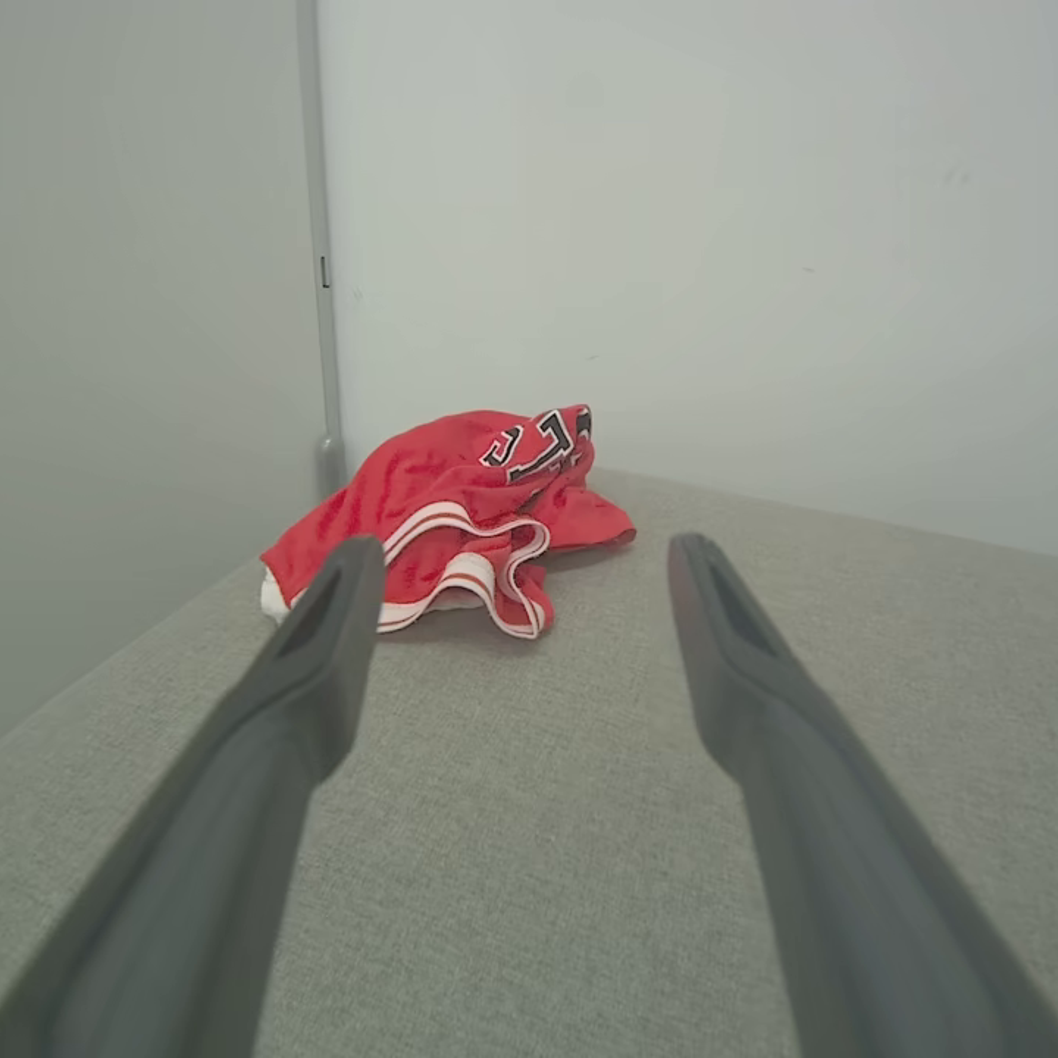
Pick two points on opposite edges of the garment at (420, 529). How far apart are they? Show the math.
Physical size ≈ 20.4 cm
Edge pixels: (281, 538), (628, 518)
Size in pixels = √((628 - 281)² + (538 - 518)²) = 348 px
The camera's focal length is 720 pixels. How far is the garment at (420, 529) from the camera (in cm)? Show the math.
Distance from the camera = focal length × physical size / size in pixels = 720 × 20.4 / 348 = 42.2 cm
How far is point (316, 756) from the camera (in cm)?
8.1
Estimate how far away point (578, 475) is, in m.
0.485
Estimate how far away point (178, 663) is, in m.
0.361
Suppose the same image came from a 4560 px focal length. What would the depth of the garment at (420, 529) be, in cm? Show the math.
Distance from the camera = focal length × physical size / size in pixels = 4560 × 20.4 / 348 = 267.3 cm
